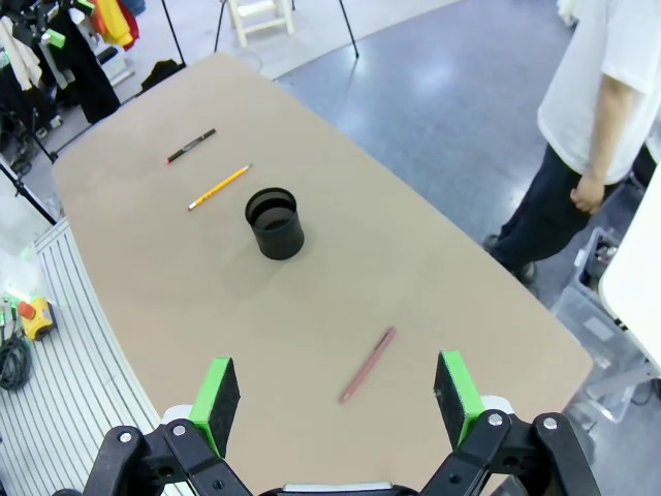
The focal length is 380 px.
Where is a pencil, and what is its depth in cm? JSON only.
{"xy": [390, 331], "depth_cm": 56.7}
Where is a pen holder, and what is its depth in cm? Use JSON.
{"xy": [281, 233], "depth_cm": 56.6}
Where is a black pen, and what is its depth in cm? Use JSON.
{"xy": [196, 142], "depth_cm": 78.0}
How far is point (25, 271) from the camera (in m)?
0.761
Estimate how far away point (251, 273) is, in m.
0.631
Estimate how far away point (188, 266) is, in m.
0.645
